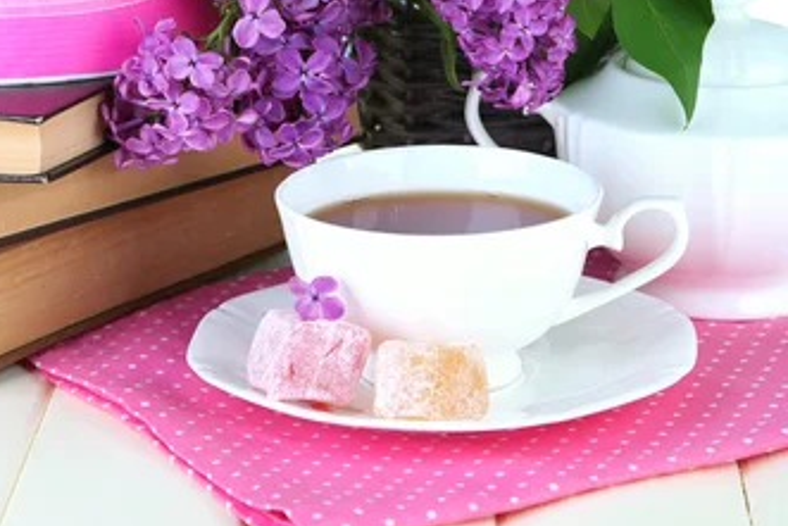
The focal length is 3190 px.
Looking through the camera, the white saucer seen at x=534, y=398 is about 38.2 inches away.
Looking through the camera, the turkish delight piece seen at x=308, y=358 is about 38.0 inches away.
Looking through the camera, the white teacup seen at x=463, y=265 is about 37.7 inches away.
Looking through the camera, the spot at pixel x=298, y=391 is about 38.0 inches away.
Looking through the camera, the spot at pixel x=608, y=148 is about 41.8 inches away.
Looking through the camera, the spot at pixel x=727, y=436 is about 37.9 inches away.
